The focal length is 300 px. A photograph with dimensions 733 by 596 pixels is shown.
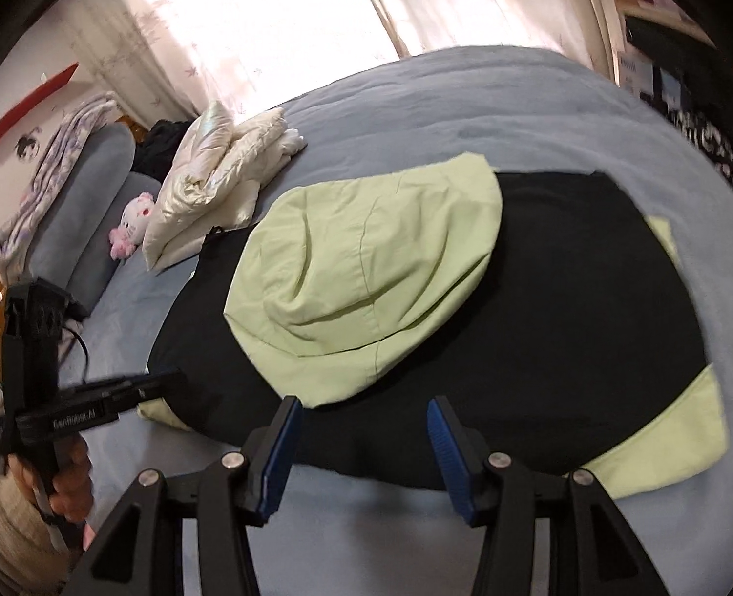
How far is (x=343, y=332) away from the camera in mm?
199

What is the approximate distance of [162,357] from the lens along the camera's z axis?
299mm

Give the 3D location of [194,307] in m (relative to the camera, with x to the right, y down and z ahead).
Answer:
(-0.216, 0.008, 0.330)

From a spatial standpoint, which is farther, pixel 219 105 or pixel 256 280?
pixel 219 105

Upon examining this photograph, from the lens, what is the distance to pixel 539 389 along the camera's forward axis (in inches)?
5.76

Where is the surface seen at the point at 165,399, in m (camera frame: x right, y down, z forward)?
(-0.213, 0.102, 0.248)

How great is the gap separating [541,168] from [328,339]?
28.5 centimetres

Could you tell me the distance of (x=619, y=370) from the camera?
0.127 meters

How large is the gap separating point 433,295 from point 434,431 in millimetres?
103

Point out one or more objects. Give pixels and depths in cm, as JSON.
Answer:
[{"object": "pink-and-white plush toy", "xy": [132, 225], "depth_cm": 66.5}, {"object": "folded white puffy coat", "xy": [217, 174], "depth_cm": 37.9}]

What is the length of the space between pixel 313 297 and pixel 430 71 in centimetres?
77.1

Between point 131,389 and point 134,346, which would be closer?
point 131,389

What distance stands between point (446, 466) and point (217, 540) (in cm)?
7.1

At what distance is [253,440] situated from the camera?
8.2 centimetres

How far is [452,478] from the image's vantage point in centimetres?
7.5

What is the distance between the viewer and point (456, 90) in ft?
1.557

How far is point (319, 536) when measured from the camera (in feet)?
0.451

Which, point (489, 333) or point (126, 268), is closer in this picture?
point (489, 333)
